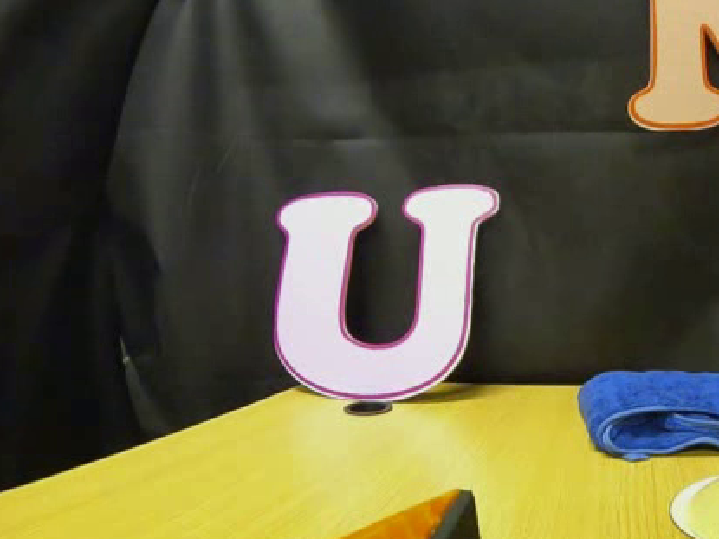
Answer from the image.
Which one is closer to the lens, the spot at pixel column 600, row 484 or the spot at pixel column 690, row 288, in this image?
A) the spot at pixel column 690, row 288 B) the spot at pixel column 600, row 484
Answer: B
How far do you reckon the spot at pixel column 324, row 28 is from the spot at pixel column 336, row 387?
A) 11.8 cm B) 19.4 cm C) 52.3 cm D) 31.8 cm
Answer: C
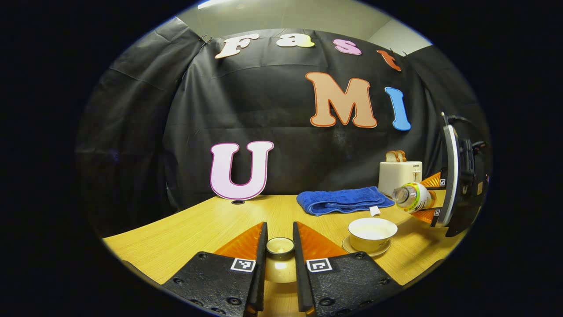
Which one is closer to the lens, the spot at pixel column 339, row 215 or the spot at pixel column 188, row 183, in this image?
A) the spot at pixel column 188, row 183 B) the spot at pixel column 339, row 215
Answer: B
How far do you reckon the spot at pixel column 301, row 129 is from the spot at pixel column 378, row 162?
A) 41.5 cm B) 61.4 cm C) 90.7 cm D) 28.1 cm
Answer: A
